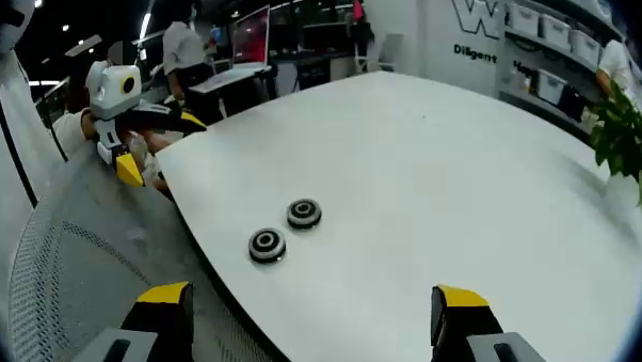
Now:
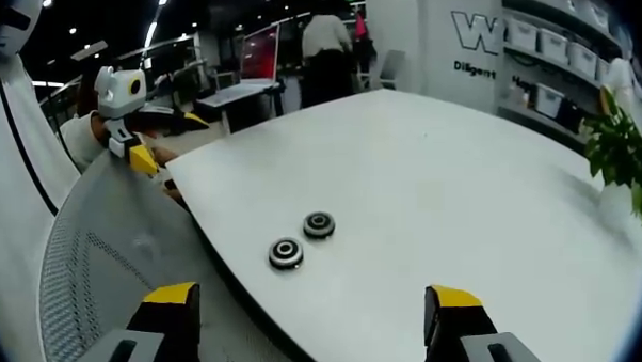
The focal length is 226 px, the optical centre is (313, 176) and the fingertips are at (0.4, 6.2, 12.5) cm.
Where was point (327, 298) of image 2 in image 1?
[310, 292]
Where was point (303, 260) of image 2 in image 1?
[285, 252]
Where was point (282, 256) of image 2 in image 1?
[262, 249]
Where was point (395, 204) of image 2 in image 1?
[387, 191]
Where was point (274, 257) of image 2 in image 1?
[254, 250]
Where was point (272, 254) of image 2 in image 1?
[252, 246]
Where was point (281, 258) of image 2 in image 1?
[261, 251]
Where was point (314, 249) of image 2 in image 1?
[298, 239]
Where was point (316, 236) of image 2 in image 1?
[300, 226]
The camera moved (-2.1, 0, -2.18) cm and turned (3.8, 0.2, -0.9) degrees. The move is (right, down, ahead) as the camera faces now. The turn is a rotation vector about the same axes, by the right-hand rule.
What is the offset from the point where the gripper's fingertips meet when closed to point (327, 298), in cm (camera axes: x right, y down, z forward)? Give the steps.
In image 1: (310, 292)
Lens distortion: too large to triangulate
Estimated depth ≈ 21.9 cm
Right of the camera ≈ 1.6 cm
Down from the camera ≈ 13.3 cm
Offset = (right, down, depth) - fingertips = (1.6, 13.3, 21.9) - (0.4, 6.2, 12.5) = (1.2, 7.1, 9.4) cm
Between the fingers? no
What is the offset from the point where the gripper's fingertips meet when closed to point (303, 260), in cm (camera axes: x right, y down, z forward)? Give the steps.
In image 1: (285, 252)
Lens distortion: small
With the camera's turn undone = (285, 252) rotated by (-3.8, -0.2, 0.9) degrees = (282, 269)
Parallax in x = 282 - 303 = -21 px
Pixels from centre = 282 - 313 = -31 px
Depth = (focal length × move right - pixels from centre × move ahead) / parallax = (226 × (-2.1) - (-31) × (-2.18)) / (-21) = (-474.6 - 67.58) / (-21) = -542.18 / (-21) = 25.8 cm
Right of the camera ≈ -1.2 cm
Down from the camera ≈ 10.2 cm
Offset = (right, down, depth) - fingertips = (-1.2, 10.2, 25.8) - (0.4, 6.2, 12.5) = (-1.6, 4.0, 13.3) cm
Between the fingers? no
